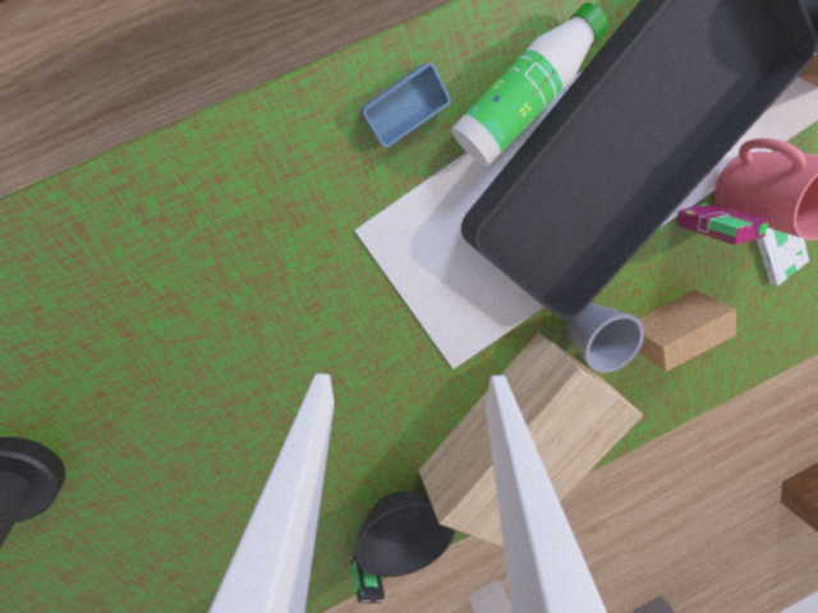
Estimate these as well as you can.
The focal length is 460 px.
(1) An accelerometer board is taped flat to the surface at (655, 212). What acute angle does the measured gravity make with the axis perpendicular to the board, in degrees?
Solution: 90
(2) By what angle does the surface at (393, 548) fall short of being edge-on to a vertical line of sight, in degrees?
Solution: 35
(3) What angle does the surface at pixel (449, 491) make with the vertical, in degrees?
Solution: 0
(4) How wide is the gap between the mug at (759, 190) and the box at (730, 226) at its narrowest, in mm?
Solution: 6
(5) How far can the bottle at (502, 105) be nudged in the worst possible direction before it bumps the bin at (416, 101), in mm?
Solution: 15
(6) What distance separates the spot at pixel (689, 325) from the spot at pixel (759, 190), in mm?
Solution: 159
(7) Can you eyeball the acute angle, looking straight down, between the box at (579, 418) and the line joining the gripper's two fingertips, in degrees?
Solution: 51
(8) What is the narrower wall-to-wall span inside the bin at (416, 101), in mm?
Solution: 32
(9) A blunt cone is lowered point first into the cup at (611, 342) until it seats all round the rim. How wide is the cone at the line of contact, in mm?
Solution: 64
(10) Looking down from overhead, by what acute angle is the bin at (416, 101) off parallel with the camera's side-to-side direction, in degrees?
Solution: 31
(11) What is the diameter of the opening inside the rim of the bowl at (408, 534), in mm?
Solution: 121
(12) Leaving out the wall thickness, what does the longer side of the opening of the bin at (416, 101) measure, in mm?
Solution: 66
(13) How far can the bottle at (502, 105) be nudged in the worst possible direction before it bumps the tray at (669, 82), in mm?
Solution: 16
